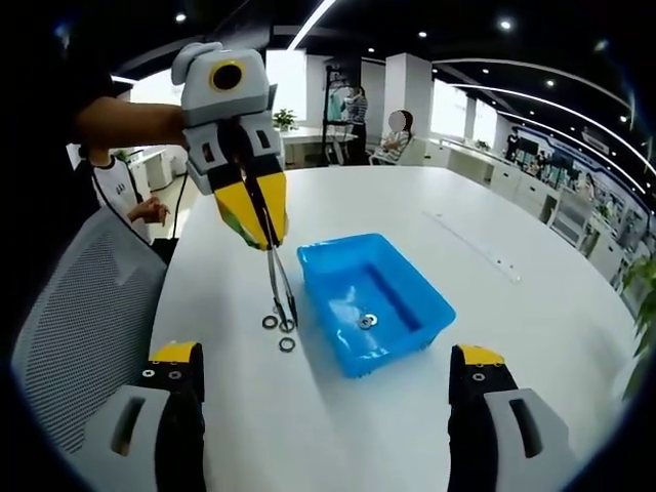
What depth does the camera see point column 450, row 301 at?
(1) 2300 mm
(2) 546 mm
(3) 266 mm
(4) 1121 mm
3
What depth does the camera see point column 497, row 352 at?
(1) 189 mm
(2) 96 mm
1
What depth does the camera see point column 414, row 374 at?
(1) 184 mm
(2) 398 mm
1
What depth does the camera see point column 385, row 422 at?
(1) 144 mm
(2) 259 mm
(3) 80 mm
1
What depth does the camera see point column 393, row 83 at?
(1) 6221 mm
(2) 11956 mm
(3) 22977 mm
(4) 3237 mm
4
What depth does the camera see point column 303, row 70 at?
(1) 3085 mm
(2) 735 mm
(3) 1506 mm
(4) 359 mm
1
